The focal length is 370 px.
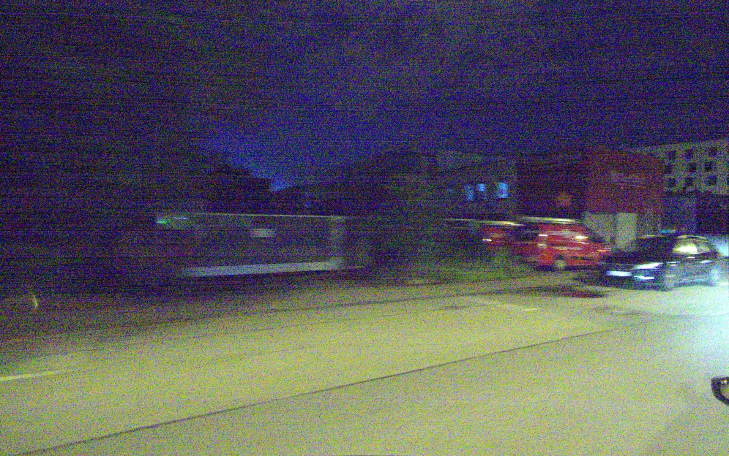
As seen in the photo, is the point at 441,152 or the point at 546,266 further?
the point at 441,152

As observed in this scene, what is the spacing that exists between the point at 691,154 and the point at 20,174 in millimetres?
104301

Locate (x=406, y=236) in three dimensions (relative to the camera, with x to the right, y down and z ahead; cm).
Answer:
(137, 20, 1302)

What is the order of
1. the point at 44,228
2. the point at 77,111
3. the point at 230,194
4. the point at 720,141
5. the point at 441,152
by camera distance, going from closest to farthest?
the point at 77,111 < the point at 44,228 < the point at 230,194 < the point at 441,152 < the point at 720,141

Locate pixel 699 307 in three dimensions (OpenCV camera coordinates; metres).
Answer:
(6.56, 1.46, 7.38)

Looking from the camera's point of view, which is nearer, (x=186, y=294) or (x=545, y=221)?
(x=186, y=294)

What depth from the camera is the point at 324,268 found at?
1275 centimetres

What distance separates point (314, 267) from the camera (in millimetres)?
13371

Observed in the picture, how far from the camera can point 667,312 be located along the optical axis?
6.94 metres

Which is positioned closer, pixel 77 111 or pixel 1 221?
pixel 77 111

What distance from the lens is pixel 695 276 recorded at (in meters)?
12.5

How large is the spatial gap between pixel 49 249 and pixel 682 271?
1610 cm

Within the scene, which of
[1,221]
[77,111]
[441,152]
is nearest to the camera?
[77,111]

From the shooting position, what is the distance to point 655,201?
29.4 m

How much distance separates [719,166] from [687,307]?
9564 centimetres

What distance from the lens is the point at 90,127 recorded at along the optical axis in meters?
7.36

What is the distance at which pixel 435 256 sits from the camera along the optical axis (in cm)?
1267

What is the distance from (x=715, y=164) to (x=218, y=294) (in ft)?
334

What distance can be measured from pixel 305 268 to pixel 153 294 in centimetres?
578

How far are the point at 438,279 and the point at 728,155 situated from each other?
9659 centimetres

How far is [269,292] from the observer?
833 cm

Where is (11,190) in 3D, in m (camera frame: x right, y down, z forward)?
(-7.12, -0.78, 7.48)

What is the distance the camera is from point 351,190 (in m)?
50.8
